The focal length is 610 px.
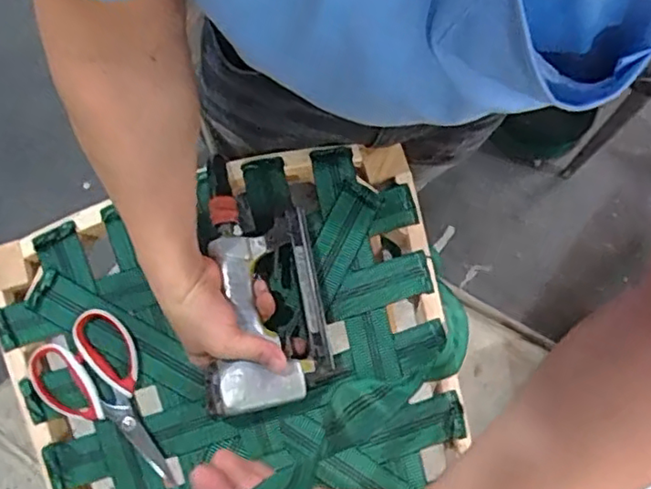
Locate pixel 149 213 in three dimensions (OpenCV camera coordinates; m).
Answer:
(-0.141, -0.024, 0.485)

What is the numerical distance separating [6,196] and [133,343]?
3.832 feet

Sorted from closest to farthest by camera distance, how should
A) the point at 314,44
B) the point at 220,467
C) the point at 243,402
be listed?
the point at 314,44 → the point at 220,467 → the point at 243,402

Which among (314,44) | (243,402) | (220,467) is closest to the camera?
(314,44)

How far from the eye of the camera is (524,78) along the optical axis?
31.2 centimetres

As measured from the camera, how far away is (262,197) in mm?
659

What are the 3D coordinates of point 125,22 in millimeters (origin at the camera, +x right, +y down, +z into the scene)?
(-131, -145, 399)

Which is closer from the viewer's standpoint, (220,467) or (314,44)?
(314,44)

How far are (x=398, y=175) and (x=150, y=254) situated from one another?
0.29m

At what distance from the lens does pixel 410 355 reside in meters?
0.63

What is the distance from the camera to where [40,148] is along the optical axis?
1.58m

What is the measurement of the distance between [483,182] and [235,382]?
3.359 feet

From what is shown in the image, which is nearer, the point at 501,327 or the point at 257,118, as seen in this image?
the point at 257,118

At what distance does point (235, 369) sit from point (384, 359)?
0.512 feet

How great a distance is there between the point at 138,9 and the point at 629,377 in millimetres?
374

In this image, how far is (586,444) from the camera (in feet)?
1.11

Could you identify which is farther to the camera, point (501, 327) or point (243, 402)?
point (501, 327)

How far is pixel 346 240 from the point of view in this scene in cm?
65.2

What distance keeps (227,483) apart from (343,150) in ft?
1.23

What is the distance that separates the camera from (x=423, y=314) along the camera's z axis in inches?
25.30

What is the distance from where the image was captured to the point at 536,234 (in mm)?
1418

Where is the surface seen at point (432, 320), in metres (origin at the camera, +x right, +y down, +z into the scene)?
(0.112, 0.080, 0.636)

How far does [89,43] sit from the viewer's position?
39.0 cm
